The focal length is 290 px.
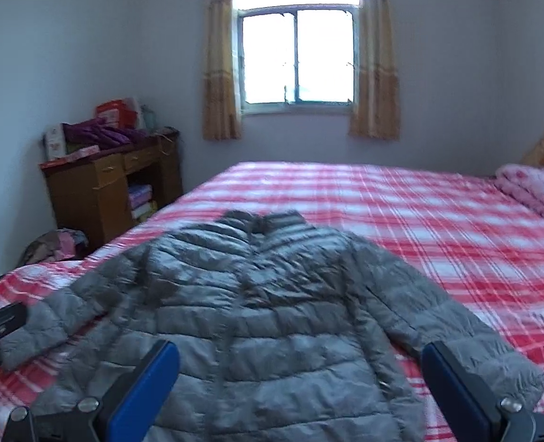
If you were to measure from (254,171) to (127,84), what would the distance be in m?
2.029

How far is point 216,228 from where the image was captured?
63.3cm

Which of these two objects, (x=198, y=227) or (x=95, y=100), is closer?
(x=198, y=227)

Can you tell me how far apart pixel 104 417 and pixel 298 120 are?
2430 millimetres

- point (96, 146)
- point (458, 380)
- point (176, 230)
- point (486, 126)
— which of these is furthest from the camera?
point (486, 126)

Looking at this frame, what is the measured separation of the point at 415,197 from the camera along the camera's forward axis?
948 mm

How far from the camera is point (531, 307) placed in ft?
1.113

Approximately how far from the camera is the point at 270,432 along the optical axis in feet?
0.669

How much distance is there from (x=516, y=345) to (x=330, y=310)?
0.287 m

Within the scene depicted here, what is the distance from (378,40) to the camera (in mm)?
1830

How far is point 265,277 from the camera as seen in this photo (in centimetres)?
46.3

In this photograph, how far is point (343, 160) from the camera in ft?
7.635

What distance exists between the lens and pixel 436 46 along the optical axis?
1.755 meters

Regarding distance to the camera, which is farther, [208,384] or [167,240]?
[167,240]

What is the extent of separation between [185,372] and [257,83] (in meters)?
2.490

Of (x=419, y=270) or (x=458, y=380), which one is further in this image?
(x=419, y=270)

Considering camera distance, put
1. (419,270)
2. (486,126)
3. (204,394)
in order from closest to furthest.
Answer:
(204,394) < (419,270) < (486,126)

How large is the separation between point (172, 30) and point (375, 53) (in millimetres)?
1815

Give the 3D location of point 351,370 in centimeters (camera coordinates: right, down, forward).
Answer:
(7.9, 14.9, 25.5)

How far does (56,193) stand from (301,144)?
1949 mm

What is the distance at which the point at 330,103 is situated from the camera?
2249mm

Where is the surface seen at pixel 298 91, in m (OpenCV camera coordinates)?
(0.205, -1.109, 2.302)

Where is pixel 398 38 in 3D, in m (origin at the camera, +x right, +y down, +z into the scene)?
(0.942, -1.503, 1.827)
